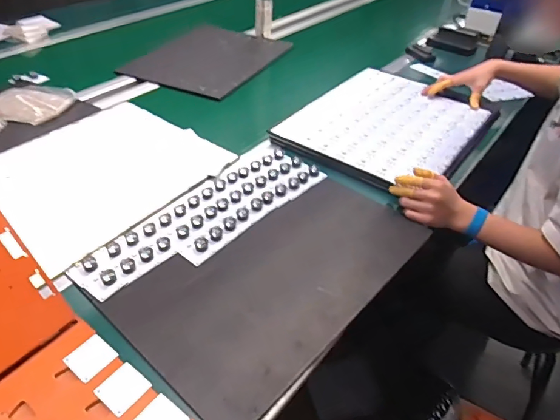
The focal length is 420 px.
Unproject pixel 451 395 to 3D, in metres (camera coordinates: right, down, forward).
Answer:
(0.416, 0.455, 1.058)

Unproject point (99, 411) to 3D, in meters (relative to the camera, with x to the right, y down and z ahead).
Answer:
(-0.195, 0.217, 0.436)

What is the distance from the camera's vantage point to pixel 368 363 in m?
1.109

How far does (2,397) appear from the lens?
0.437 meters

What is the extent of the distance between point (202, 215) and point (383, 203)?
334mm

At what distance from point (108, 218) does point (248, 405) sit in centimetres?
41.3

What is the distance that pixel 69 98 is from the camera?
3.243ft

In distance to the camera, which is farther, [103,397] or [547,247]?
[547,247]

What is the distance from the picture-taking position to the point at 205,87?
3.644 feet

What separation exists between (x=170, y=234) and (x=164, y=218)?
0.100 feet

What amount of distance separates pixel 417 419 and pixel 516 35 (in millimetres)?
1055

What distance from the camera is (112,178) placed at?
80.6 centimetres

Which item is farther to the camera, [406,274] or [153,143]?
[406,274]

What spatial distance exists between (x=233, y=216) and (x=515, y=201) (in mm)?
573

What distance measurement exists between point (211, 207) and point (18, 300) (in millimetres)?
337

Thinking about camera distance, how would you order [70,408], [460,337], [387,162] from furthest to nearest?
[460,337], [387,162], [70,408]

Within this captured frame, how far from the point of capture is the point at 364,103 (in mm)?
1028

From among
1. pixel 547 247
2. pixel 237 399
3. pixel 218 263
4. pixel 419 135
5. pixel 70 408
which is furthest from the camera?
pixel 419 135

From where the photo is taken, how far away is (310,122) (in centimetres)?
95.2

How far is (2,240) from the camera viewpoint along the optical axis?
1.534 feet

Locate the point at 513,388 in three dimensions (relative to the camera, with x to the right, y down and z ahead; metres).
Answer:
(0.721, 0.557, 1.357)

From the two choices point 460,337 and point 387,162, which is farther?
point 460,337

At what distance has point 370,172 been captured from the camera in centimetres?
82.7
